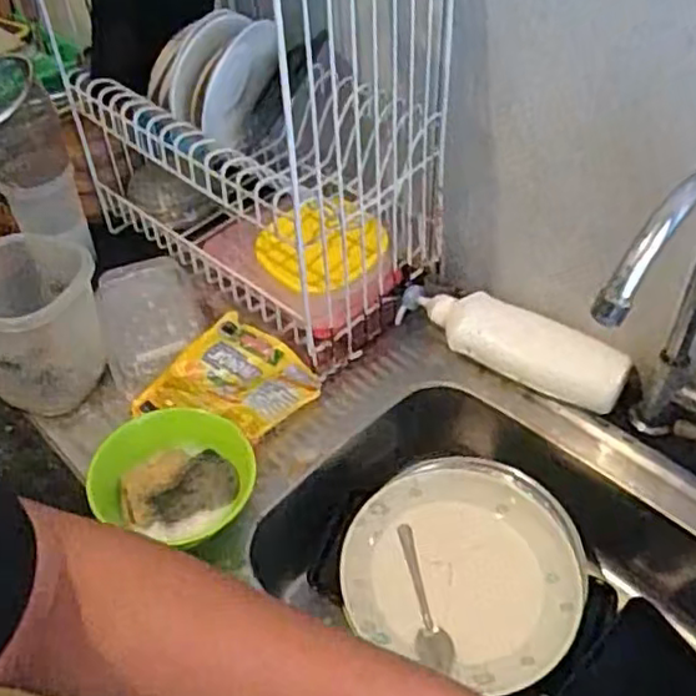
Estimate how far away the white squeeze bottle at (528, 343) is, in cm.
82.9
